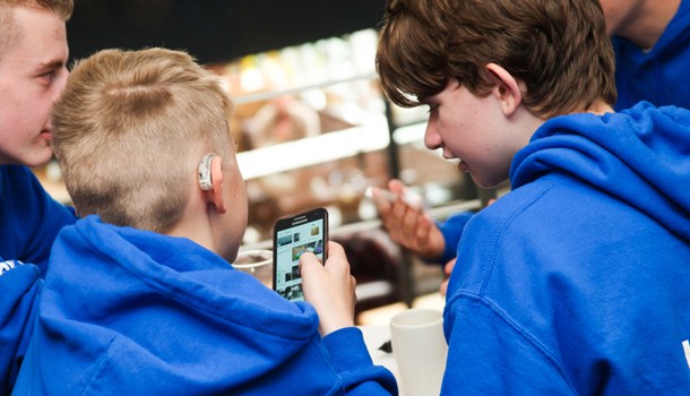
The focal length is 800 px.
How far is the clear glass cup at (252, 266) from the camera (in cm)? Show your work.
Opposite edges: (232, 265), (272, 265)
True span ~ 6.5 cm
Apparent span = 272 - 232 = 40 px
Distance from the camera = focal length * true span / apparent span = 800 * 6.5 / 40 = 130.0 cm
